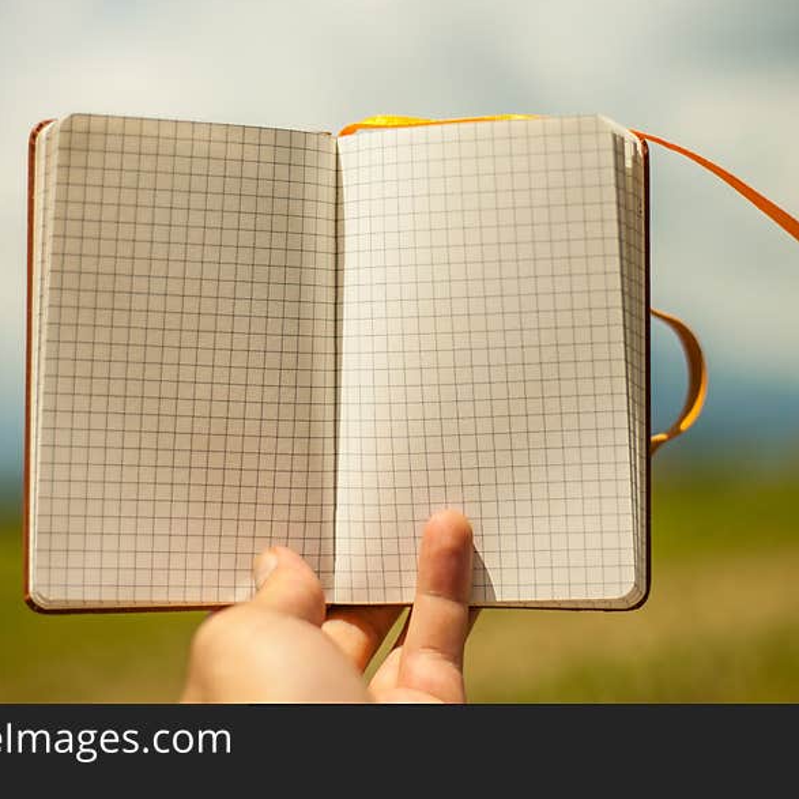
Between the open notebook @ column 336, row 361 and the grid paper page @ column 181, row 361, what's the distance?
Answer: 4.7 cm.
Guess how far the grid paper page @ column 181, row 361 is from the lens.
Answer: 44.2 cm.
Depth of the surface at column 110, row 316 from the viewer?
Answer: 43.9 cm.
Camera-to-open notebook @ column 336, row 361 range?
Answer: 45.6 cm.
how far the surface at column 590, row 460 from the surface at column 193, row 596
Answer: 12.3 cm.
